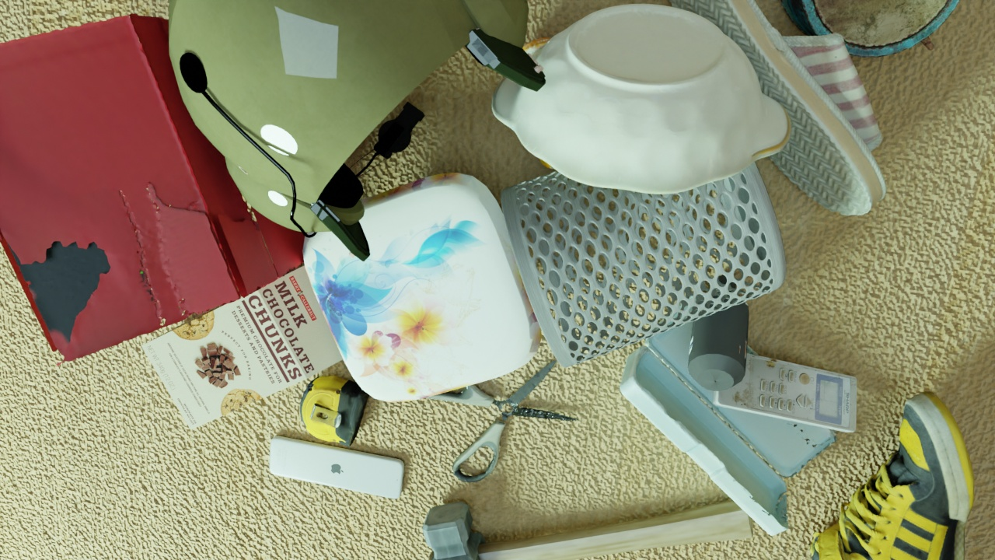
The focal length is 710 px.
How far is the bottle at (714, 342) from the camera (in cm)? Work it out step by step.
Edges: (729, 308), (722, 390)
Actual size parallel to the image plane ≈ 7.1 cm
Size in pixels = √((729 - 722)² + (390 - 308)²) = 82 px
Depth = focal length × actual size / size in pixels = 710 × 7.1 / 82 = 61.5 cm
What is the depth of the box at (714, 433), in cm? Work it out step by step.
Edges: (625, 365), (787, 521)
Actual size parallel to the image plane ≈ 20.3 cm
Size in pixels = √((787 - 625)² + (521 - 365)²) = 225 px
Depth = focal length × actual size / size in pixels = 710 × 20.3 / 225 = 64.1 cm
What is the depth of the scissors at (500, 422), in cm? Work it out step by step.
Edges: (460, 454), (575, 419)
Actual size parallel to the image plane ≈ 12.0 cm
Size in pixels = √((575 - 460)² + (454 - 419)²) = 120 px
Depth = focal length × actual size / size in pixels = 710 × 12.0 / 120 = 71.0 cm
